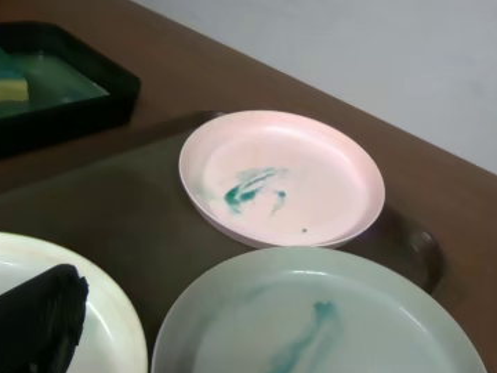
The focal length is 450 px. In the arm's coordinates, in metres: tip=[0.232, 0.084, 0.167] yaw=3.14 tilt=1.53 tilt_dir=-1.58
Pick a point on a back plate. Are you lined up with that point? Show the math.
Back plate: pixel (282, 177)
Where the gripper would land if lowered straight down: below the picture
Gap right in the picture ~ 0.030 m
Gap up in the picture ~ 0.292 m
Picture right, in the arm's axes = (cos(yaw), sin(yaw)) = (cos(3.14), sin(3.14)) = (-1.000, 0.002)
Picture up, in the arm's axes = (-sin(yaw), cos(yaw)) = (-0.002, -1.000)
Move = gap right * picture right + gap up * picture up = 0.030 * (-1.000, 0.002) + 0.292 * (-0.002, -1.000) = (-0.031, -0.292) m
Goal = tip + move = (0.232, 0.084) + (-0.031, -0.292) = (0.201, -0.208) m
Distance to move = sqrt((-0.031)**2 + (-0.292)**2) = 0.294 m
Lined up (within 0.02 m)? 0.294 >= 0.02, so no
